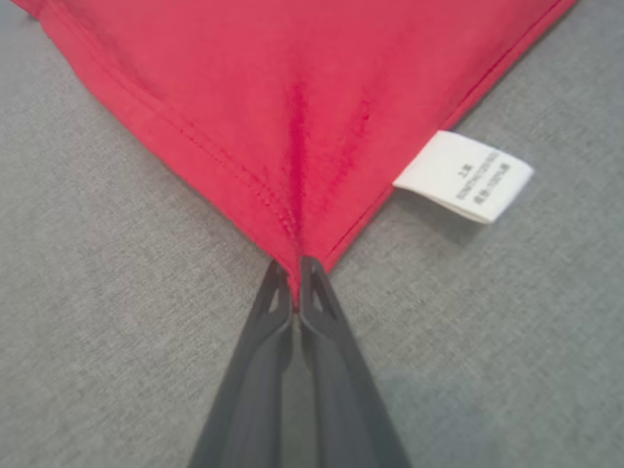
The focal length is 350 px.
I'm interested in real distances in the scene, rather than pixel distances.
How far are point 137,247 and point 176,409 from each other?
0.181ft

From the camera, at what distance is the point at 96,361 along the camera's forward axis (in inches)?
4.24

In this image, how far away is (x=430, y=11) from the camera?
15.3 centimetres

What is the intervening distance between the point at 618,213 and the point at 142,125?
0.174 metres

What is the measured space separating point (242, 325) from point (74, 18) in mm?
209

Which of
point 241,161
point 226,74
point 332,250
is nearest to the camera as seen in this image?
point 332,250

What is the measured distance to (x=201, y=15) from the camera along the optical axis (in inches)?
6.92

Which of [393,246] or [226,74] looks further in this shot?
[226,74]

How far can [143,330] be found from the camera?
110 millimetres

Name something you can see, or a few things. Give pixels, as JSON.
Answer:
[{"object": "white label", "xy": [464, 176]}]

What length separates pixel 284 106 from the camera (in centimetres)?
14.2

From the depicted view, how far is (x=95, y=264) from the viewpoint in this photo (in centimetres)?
12.1

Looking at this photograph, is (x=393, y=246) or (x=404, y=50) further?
(x=404, y=50)

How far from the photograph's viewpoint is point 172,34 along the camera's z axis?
173 millimetres

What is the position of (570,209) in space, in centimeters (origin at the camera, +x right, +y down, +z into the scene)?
(8.1, -0.8, 11.0)

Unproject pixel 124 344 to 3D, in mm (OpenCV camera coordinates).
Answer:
(-59, 35, 109)

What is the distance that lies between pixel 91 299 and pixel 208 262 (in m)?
0.042

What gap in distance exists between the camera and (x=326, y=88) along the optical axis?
14.3 centimetres
